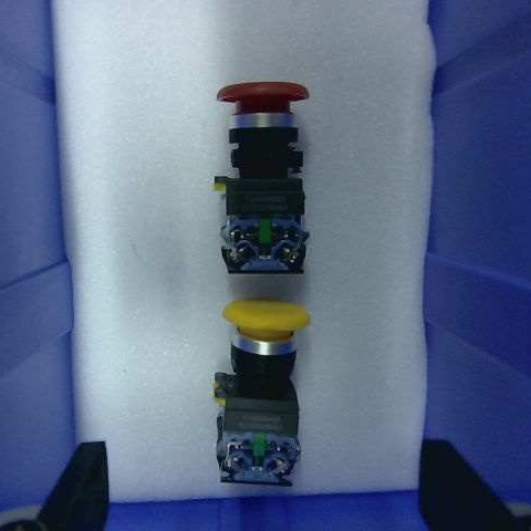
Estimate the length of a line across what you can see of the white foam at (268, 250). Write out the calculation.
Physical size ~ 15.9 cm
Endpoints: (69, 250), (424, 250)
Apparent size = 424 - 69 = 355 px
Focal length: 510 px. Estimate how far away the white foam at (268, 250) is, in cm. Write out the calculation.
Distance from the camera = focal length * physical size / apparent size = 510 * 15.9 / 355 = 22.8 cm
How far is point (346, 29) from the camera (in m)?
0.216
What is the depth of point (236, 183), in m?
0.192
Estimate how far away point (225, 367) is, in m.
0.237
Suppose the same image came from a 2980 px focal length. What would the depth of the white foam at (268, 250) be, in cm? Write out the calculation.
Distance from the camera = focal length * physical size / apparent size = 2980 * 15.9 / 355 = 133.5 cm
